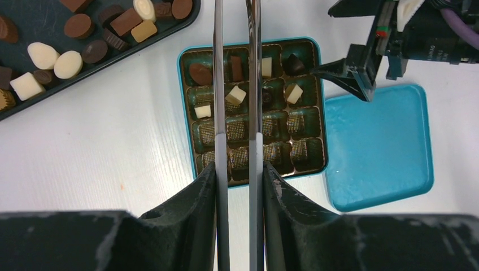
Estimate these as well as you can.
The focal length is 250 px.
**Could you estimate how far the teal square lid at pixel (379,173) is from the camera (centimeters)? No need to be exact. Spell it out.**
forty centimetres

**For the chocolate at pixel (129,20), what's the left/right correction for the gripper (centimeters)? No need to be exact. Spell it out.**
left: fifteen centimetres

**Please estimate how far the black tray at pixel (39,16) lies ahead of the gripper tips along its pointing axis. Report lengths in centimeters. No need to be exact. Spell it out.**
twenty-four centimetres

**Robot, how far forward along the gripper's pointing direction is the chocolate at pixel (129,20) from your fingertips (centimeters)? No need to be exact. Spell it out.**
twenty-four centimetres

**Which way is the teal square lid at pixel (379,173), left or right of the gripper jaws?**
right

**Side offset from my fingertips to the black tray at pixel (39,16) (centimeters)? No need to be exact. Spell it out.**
left: twenty-six centimetres

